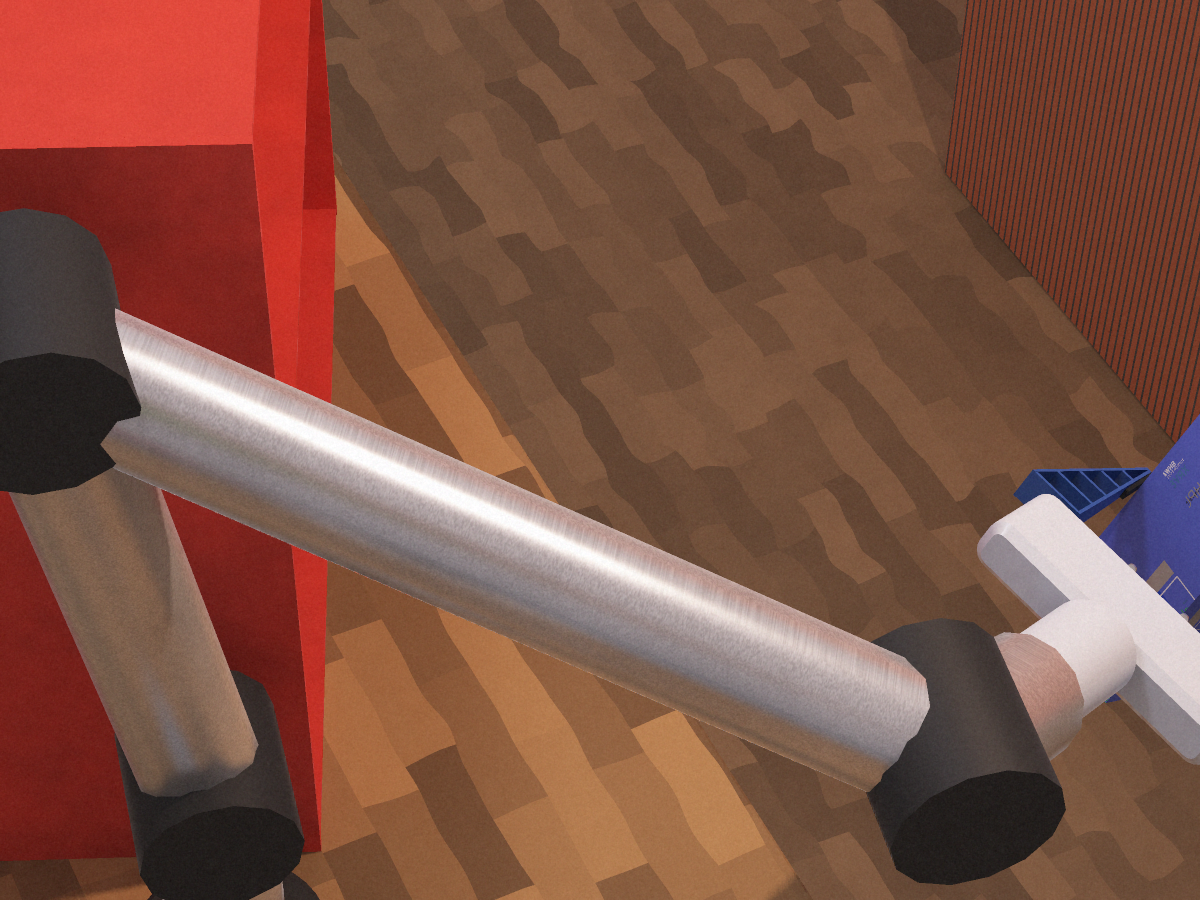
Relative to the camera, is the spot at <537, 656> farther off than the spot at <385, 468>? yes
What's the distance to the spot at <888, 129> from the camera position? about 3.3 meters
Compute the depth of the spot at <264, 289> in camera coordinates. about 1.3 meters
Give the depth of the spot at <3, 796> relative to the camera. about 1.5 meters
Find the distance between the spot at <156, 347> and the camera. about 1.2 meters
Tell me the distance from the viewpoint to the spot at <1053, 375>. about 3.1 meters
